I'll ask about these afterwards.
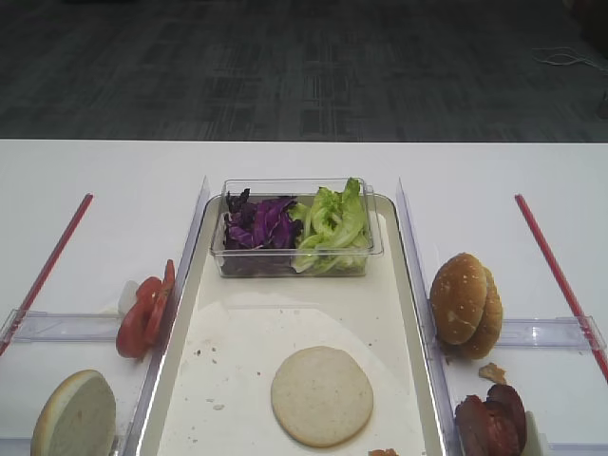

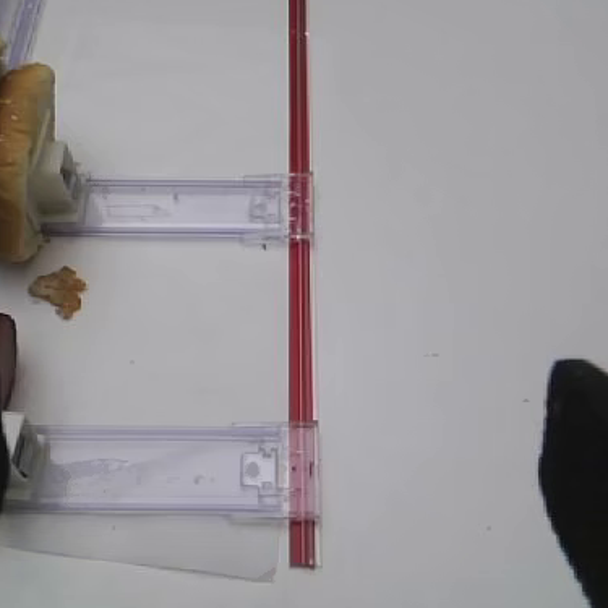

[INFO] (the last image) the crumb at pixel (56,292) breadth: 0.024 m
